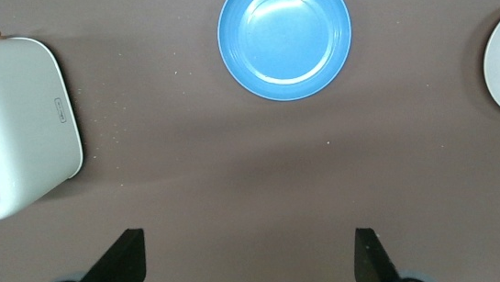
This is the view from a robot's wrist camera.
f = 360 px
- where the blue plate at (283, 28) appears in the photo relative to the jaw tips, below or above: above
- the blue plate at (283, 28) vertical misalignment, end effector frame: 14.0 centimetres up
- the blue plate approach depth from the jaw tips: 38.9 centimetres
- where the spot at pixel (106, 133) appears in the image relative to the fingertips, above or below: above
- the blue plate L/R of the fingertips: right
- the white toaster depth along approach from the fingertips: 28.5 centimetres
